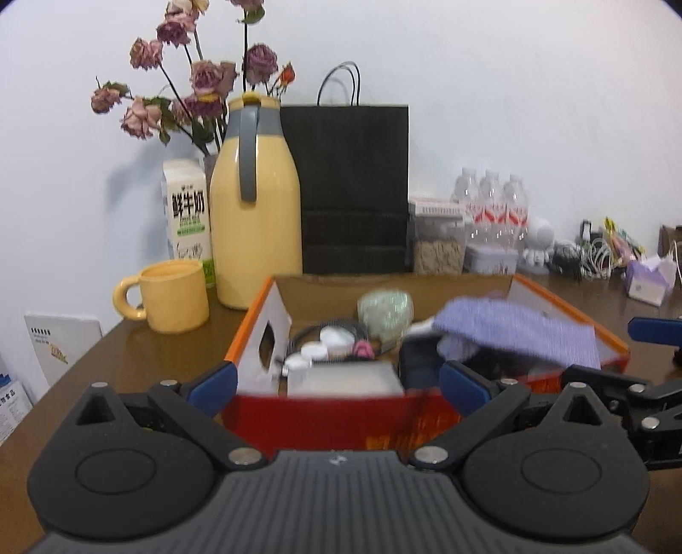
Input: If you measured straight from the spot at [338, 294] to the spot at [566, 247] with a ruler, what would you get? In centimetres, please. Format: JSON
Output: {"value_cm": 63.1}
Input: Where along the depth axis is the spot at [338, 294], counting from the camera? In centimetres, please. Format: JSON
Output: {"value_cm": 39.0}
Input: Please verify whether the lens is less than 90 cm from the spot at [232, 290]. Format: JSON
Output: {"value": true}
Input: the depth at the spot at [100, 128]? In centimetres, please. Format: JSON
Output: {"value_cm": 56.4}
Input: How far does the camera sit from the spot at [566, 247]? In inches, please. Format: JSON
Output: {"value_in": 25.4}
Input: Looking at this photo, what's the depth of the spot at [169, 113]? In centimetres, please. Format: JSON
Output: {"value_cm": 47.5}
